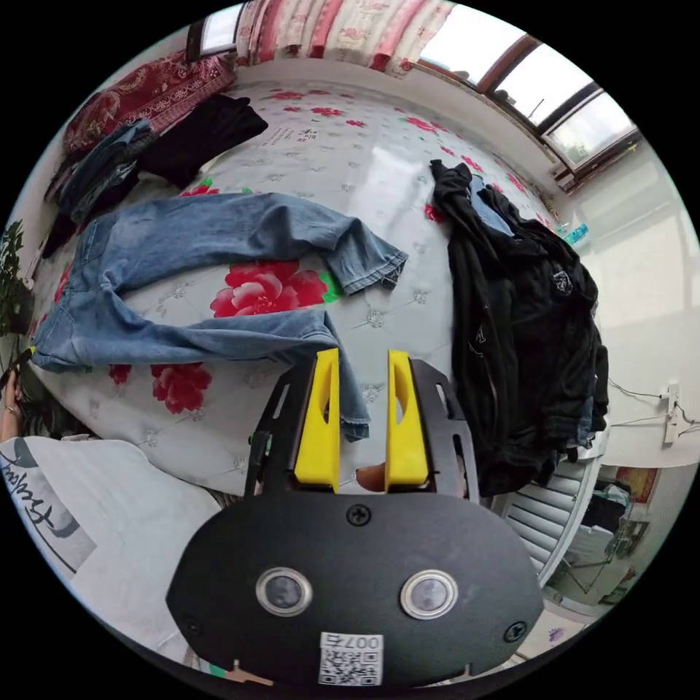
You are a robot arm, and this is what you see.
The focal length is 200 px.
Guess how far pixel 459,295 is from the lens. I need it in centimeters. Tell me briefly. The depth of pixel 459,295 is 44.1 cm.
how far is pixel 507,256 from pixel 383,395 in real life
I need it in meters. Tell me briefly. The distance separating pixel 383,395 and pixel 507,256 is roughly 0.559 m.
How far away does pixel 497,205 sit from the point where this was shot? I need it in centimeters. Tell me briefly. The camera is separated from pixel 497,205 by 52.9 cm.
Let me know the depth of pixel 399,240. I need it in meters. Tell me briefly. Along the camera's viewing axis, pixel 399,240 is 0.451 m out.
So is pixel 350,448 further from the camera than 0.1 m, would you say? yes
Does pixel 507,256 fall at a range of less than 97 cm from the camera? yes
